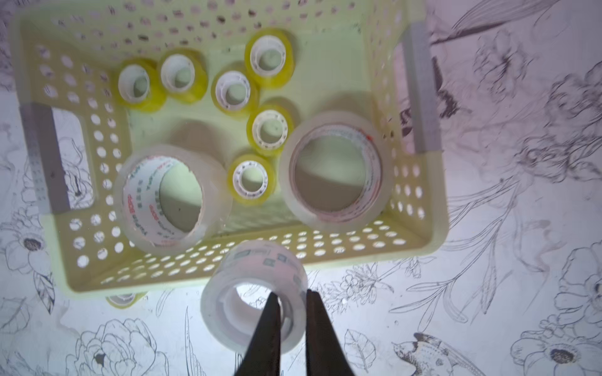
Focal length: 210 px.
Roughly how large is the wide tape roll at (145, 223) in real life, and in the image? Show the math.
Actual size ≈ 9.3 cm
Opposite edges: (158, 145), (184, 250)
Size in pixels = √((184 - 158)² + (250 - 145)²) = 108 px
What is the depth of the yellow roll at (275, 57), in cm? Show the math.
Actual size ≈ 4.9 cm
Opposite edges: (244, 61), (293, 55)
Size in pixels = √((293 - 244)² + (61 - 55)²) = 49 px
Depth = focal length · actual size / size in pixels = 210 · 4.9 / 49 = 21.0 cm
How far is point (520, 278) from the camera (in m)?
0.222
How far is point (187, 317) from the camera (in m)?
0.250
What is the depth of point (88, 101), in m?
0.199
